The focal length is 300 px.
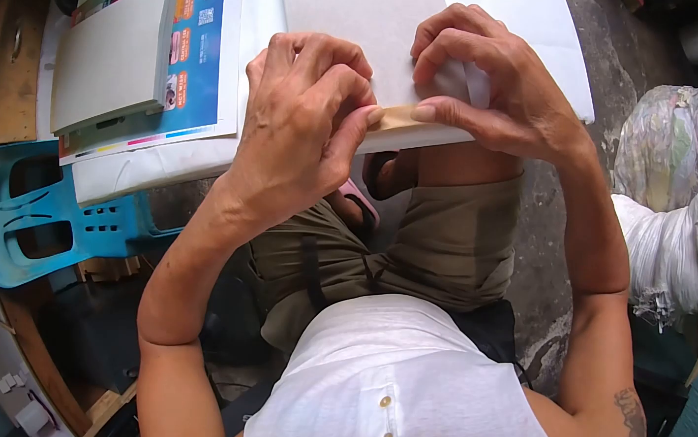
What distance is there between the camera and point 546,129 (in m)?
0.162

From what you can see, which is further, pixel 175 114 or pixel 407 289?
pixel 407 289

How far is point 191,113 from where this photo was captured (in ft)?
0.775

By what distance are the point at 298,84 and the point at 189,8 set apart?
0.595 ft

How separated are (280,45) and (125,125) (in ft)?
0.649

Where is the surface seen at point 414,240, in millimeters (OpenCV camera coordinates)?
(96, 32, 435)

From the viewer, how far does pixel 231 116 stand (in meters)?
0.233

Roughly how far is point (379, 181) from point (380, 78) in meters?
0.466

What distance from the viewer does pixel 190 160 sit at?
0.807 ft

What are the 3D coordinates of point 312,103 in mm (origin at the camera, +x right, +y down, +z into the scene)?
(-21, -66, 164)

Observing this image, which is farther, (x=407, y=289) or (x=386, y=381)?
(x=407, y=289)

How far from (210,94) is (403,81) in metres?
0.167

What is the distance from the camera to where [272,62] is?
184mm

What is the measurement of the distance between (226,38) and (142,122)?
12.1 cm

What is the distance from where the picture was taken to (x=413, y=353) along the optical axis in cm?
32.1

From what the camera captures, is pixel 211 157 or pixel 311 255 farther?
pixel 311 255

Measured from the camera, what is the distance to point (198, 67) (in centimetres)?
22.9

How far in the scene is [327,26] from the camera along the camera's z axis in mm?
212

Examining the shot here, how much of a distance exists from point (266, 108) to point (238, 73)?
88mm

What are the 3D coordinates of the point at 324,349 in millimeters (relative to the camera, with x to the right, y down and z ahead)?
(-31, 170, 368)

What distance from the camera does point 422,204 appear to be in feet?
1.357
